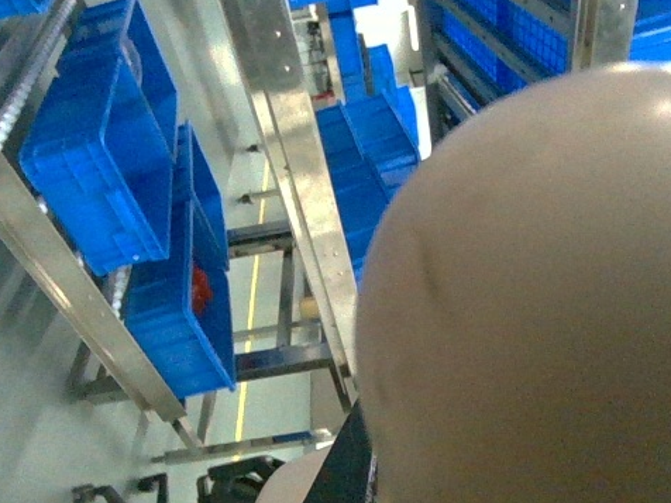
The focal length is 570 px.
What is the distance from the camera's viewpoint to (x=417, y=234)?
62mm

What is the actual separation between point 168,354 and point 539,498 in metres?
1.51

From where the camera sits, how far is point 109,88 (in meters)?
1.25

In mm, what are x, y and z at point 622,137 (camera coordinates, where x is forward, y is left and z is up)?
(54, -28, 11)

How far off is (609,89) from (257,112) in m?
0.92

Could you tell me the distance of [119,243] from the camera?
4.176ft

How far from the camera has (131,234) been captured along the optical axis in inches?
49.87

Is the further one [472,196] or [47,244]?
[47,244]

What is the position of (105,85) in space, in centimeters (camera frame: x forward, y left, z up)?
(127.9, 49.7, 36.1)

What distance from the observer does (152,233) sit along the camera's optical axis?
1287mm

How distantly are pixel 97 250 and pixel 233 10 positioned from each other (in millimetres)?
712

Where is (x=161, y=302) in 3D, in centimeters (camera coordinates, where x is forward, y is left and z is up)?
(140.6, 42.0, -12.4)

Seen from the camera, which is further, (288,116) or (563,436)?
(288,116)

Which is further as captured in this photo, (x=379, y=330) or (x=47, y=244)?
(x=47, y=244)

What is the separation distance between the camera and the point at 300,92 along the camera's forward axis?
984 millimetres

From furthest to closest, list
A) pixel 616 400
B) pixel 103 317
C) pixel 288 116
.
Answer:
1. pixel 103 317
2. pixel 288 116
3. pixel 616 400

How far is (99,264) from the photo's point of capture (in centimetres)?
129.4

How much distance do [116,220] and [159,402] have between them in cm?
56.2

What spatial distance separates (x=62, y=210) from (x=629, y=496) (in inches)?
50.97

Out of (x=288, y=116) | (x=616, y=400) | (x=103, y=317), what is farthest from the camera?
(x=103, y=317)

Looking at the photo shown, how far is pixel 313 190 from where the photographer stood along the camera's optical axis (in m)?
1.10

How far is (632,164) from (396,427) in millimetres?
36

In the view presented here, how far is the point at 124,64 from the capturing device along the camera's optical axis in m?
1.46
